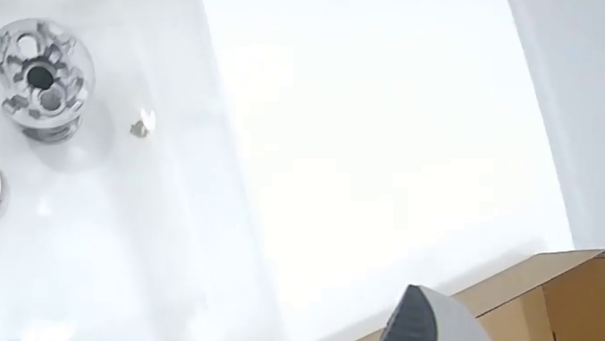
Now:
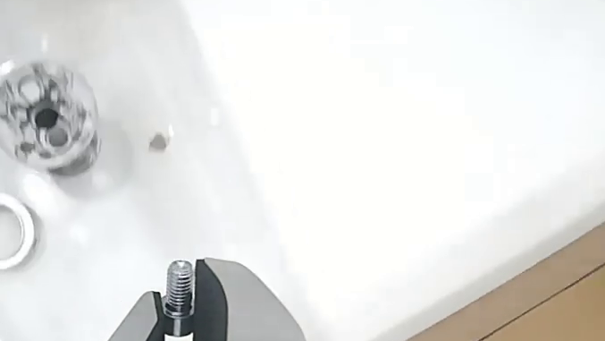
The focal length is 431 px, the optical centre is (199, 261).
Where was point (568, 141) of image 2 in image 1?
[486, 196]
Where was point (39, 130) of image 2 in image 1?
[33, 88]
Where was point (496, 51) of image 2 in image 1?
[441, 109]
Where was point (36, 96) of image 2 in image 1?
[33, 53]
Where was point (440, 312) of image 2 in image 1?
[367, 326]
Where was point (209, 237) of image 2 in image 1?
[174, 227]
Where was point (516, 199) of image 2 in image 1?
[439, 237]
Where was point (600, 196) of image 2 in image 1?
[504, 246]
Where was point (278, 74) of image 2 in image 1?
[260, 88]
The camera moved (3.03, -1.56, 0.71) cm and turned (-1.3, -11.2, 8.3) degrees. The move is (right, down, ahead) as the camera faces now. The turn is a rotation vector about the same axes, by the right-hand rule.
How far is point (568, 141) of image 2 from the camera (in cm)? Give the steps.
Match in image 1: (486, 196)
Lens distortion: too large to triangulate
Estimated depth ~ 28.7 cm
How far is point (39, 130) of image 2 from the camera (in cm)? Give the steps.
Match in image 1: (33, 88)
Lens distortion: small
Without the rotation = (33, 88) rotated by (1.3, 11.2, -8.3) degrees = (101, 106)
Parallax in x = 101 - 39 = 62 px
Pixels from centre = 101 - 199 = -98 px
Depth = (focal length * move right - pixels from centre * move ahead) / parallax = (431 * 3.03 - (-98) * 0.71) / 62 = (1305.93 - (-69.58)) / 62 = 1375.51 / 62 = 22.2 cm
